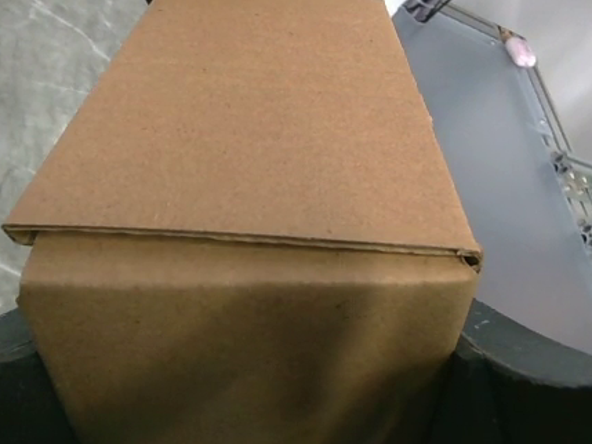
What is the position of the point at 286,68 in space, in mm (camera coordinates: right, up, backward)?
(-2, 30, -102)

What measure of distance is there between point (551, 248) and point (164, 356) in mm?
719

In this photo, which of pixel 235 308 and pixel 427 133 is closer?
pixel 235 308

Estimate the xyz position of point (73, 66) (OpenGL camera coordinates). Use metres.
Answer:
(-0.195, 0.136, -0.463)

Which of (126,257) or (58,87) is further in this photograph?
(58,87)

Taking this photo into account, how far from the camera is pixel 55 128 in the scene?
0.428 metres

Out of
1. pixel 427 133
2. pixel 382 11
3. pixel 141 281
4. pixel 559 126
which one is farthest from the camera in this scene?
pixel 559 126

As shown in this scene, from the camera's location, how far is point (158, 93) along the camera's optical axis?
92 mm

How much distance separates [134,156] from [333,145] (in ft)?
0.097

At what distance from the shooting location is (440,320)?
0.070 meters

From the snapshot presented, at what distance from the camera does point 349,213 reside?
71 mm

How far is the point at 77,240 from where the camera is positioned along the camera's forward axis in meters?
0.067

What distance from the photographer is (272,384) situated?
7.5cm

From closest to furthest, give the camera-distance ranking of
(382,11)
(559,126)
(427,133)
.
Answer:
(427,133) < (382,11) < (559,126)

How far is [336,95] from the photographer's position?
0.311 feet

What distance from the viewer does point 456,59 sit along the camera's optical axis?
2.684 ft

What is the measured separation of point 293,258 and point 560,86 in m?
1.305

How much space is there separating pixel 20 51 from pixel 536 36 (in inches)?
37.69

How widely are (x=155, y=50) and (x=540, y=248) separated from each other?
677 mm

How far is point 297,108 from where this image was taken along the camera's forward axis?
0.091 meters

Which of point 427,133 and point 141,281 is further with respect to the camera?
point 427,133

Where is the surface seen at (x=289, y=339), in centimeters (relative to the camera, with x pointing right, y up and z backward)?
(-0.1, -1.5, -7.0)

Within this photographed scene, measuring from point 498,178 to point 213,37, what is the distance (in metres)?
0.673
